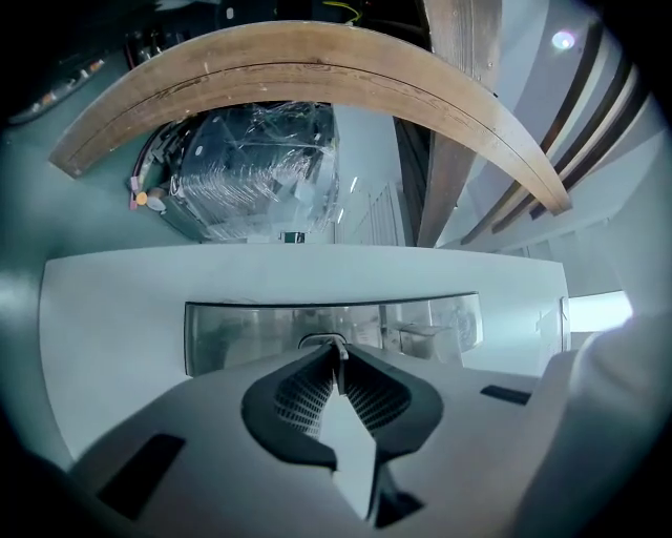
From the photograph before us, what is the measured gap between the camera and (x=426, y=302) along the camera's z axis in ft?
0.49

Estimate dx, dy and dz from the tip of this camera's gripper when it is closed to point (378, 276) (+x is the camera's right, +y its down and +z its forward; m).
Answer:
(0.033, -0.046, 0.044)

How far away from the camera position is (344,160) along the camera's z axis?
2.21 meters

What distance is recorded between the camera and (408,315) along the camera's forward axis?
142 mm

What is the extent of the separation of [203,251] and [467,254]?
0.33 meters

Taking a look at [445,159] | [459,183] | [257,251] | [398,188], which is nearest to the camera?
[257,251]

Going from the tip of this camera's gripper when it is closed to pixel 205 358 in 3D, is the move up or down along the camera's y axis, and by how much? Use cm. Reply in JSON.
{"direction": "down", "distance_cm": 2.6}

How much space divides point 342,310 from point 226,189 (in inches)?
31.43

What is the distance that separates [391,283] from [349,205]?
3.52 m

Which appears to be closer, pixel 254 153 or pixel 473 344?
pixel 473 344

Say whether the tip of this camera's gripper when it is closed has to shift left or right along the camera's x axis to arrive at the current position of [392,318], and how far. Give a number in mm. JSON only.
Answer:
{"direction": "right", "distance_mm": 43}

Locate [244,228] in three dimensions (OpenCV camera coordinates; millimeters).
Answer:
(-613, -269, 943)

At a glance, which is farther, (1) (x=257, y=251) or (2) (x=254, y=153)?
(2) (x=254, y=153)

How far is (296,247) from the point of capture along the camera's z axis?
0.15 metres

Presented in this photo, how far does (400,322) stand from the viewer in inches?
5.47

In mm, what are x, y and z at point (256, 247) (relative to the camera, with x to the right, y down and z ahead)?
(-76, -21, 141)

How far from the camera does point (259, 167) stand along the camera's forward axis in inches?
22.58

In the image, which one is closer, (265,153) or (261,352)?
(261,352)

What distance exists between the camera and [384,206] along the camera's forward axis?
2776mm

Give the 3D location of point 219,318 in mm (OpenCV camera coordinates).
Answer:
(-100, 43, 115)

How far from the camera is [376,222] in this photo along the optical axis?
301.3 cm

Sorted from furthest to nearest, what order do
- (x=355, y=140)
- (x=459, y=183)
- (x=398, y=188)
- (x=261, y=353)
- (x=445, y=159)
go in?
1. (x=398, y=188)
2. (x=355, y=140)
3. (x=459, y=183)
4. (x=445, y=159)
5. (x=261, y=353)

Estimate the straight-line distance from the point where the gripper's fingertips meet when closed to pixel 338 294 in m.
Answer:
0.04

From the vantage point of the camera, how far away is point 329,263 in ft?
0.49

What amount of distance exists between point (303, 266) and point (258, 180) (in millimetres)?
681

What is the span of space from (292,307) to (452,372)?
0.386 feet

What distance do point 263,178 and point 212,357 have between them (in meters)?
0.72
